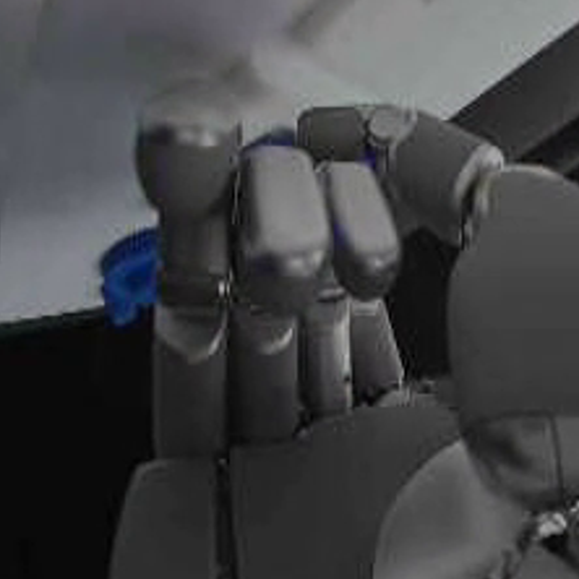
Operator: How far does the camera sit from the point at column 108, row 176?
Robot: about 13.3 cm
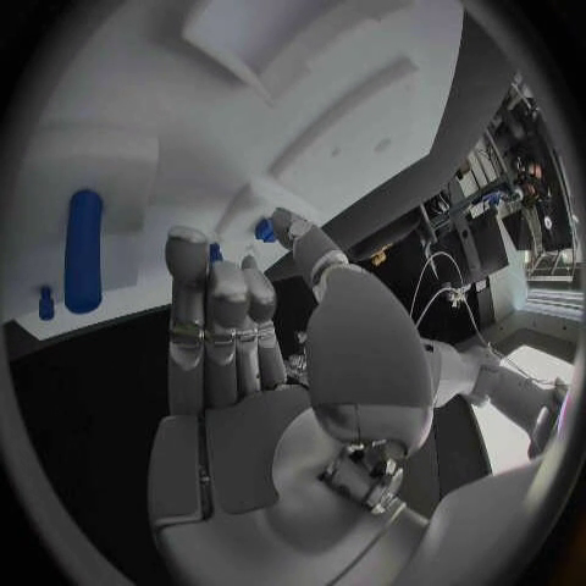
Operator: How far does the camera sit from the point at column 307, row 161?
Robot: about 9.8 cm
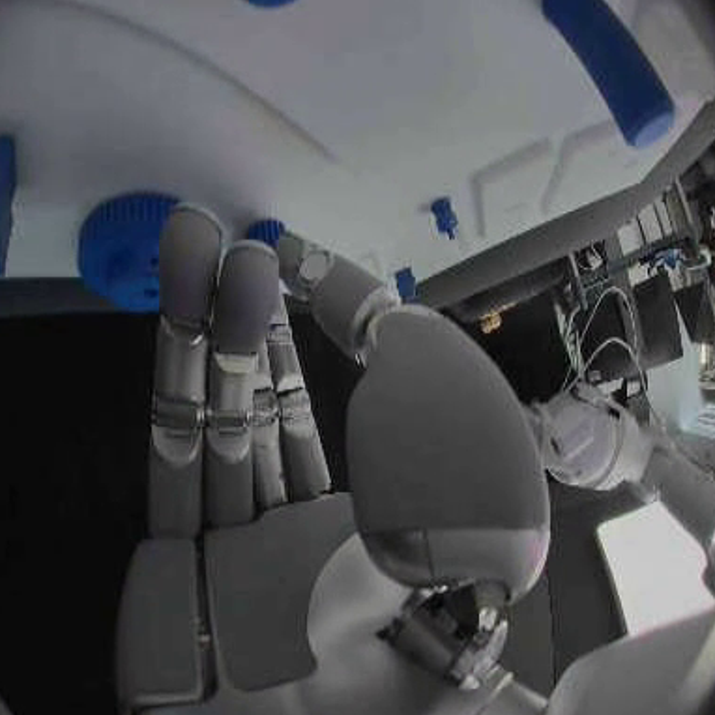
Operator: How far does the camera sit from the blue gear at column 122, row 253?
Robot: about 6.5 cm
